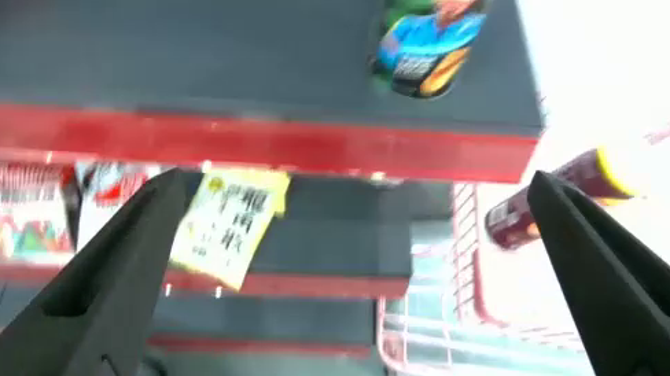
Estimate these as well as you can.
### quick check: pixel (132, 70) or pixel (37, 275) closer to cam?
pixel (132, 70)

### Give the range difference of pixel (448, 327) relative to pixel (402, 153). Measure in cm. Roughly is fine. Just the number.
80

### Calculate the distance from pixel (190, 32) to pixel (37, 275). Measure in cm. Roughly is fine. Just the number.
55

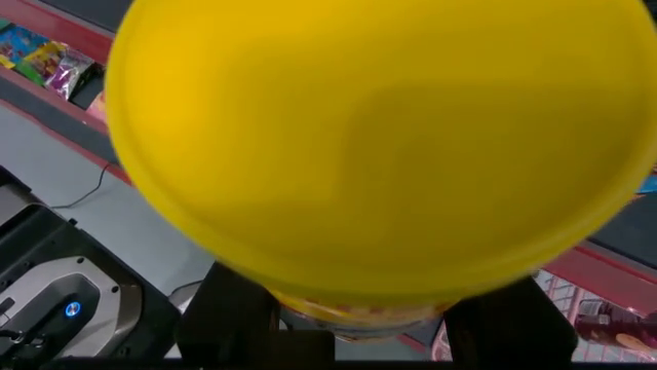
### quick check: the maroon can located at (617, 330) or pixel (156, 270) closer to cam?
maroon can located at (617, 330)

### Give the range difference of pixel (105, 41) relative to pixel (624, 236). Measure in cm. Roughly is fine. Just the number.
14

### Calculate the distance from pixel (17, 239) to the maroon can located at (617, 330). Measure in cm. Roughly is fine. Just the number.
76

